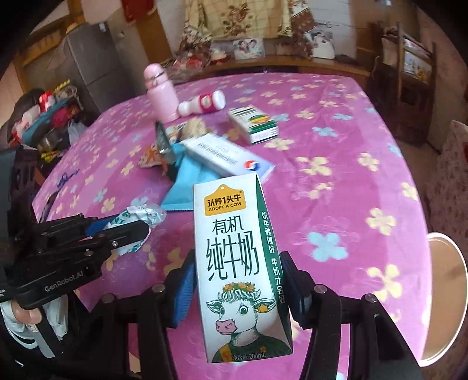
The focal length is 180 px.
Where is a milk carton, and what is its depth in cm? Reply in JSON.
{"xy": [237, 254], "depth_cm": 9.8}
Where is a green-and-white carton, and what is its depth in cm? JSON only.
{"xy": [254, 124], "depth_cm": 26.4}
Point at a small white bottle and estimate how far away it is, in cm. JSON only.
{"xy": [204, 102], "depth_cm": 35.7}
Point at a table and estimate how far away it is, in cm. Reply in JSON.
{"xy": [336, 123], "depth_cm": 28.4}
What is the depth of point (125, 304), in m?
0.064
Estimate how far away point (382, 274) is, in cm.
12.7
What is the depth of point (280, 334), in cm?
7.3
